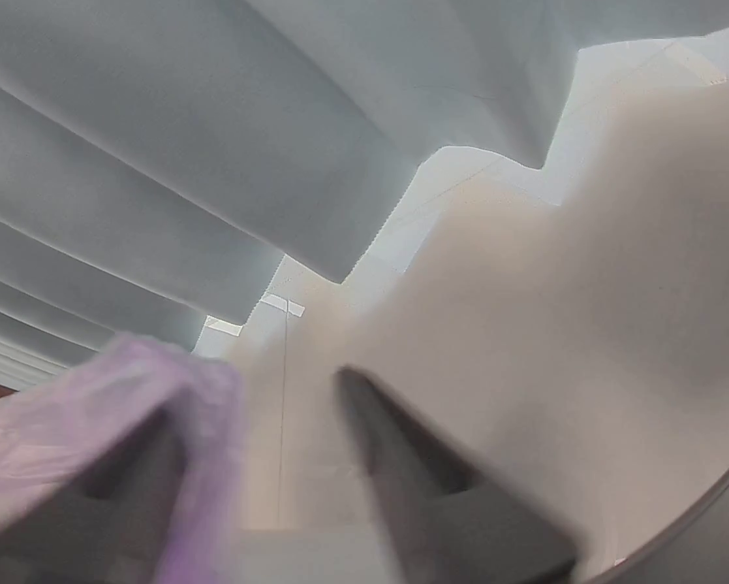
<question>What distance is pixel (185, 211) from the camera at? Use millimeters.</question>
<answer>335 mm</answer>
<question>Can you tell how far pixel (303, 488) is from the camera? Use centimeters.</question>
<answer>33.6 cm</answer>
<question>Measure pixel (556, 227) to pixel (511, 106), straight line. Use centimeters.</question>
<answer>10.0 cm</answer>
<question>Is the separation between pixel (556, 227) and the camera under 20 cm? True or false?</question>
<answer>false</answer>
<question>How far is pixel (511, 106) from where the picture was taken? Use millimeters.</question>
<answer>213 mm</answer>
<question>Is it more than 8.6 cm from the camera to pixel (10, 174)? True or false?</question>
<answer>true</answer>
